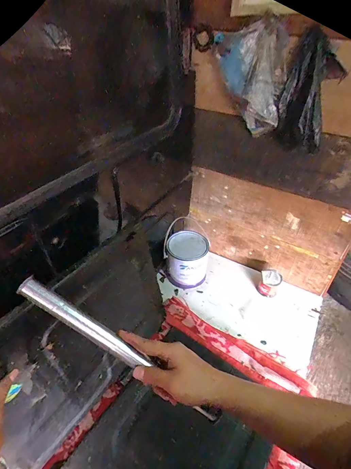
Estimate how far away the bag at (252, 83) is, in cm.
67.5
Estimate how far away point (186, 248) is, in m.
0.903
